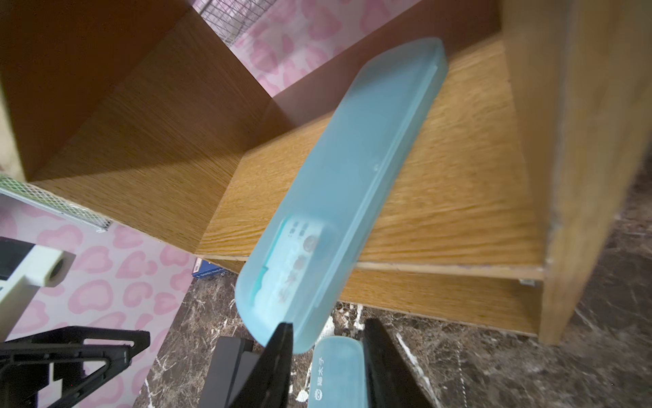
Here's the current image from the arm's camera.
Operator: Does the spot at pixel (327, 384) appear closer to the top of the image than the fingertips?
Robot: No.
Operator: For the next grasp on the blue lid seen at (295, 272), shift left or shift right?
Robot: From what I can see, left.
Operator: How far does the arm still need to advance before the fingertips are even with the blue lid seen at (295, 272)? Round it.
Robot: About 4 cm, forward only.
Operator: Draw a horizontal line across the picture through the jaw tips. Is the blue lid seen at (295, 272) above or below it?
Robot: In the picture, the blue lid seen at (295, 272) is above the jaw tips.
